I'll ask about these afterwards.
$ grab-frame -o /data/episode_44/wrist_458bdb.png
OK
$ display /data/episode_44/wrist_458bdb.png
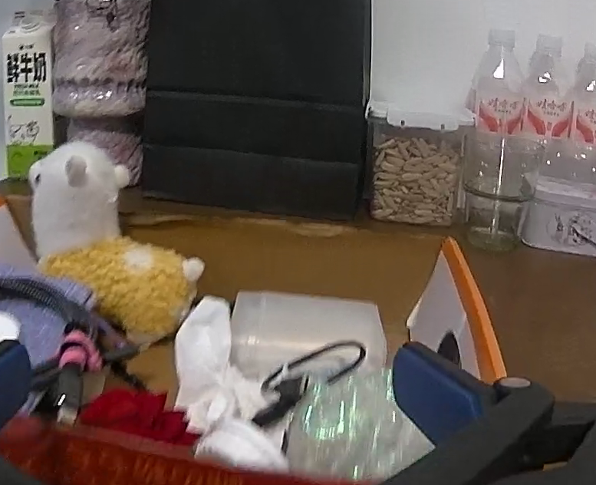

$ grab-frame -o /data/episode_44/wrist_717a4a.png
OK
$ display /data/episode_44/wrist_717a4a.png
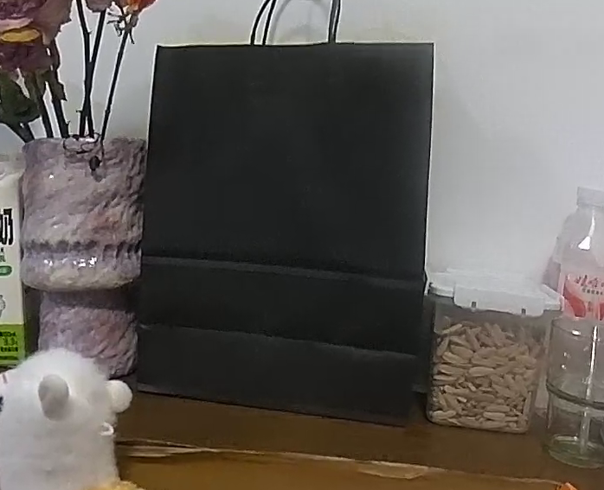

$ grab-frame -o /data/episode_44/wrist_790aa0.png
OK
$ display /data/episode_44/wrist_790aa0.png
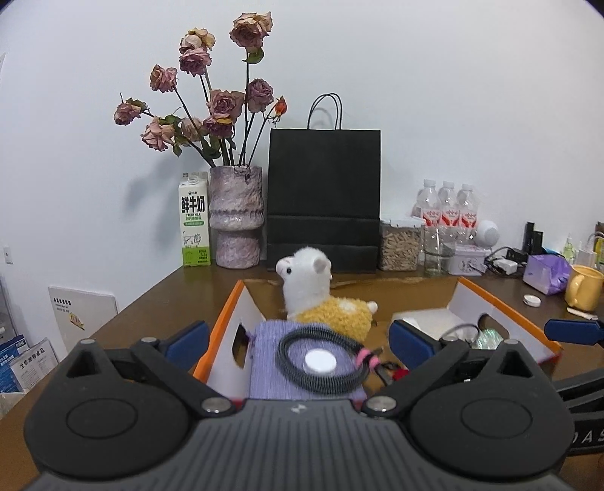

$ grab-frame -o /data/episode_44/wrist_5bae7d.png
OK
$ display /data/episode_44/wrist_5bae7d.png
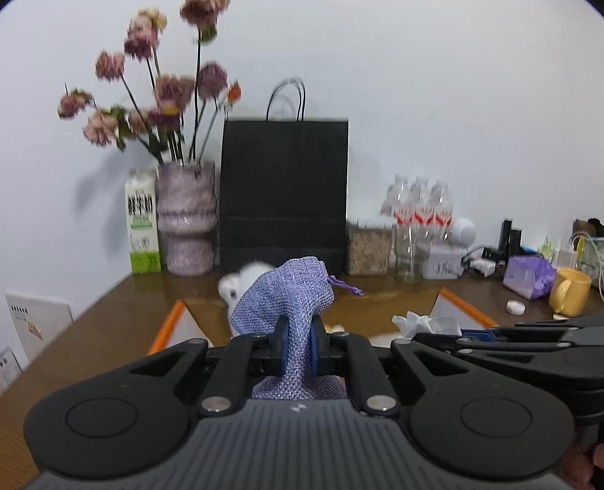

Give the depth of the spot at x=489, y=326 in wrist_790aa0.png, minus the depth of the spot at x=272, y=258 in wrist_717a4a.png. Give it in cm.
-26.7
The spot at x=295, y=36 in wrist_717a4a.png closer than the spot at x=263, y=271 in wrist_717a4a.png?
no
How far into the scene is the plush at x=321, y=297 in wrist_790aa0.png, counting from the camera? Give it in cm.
32.7
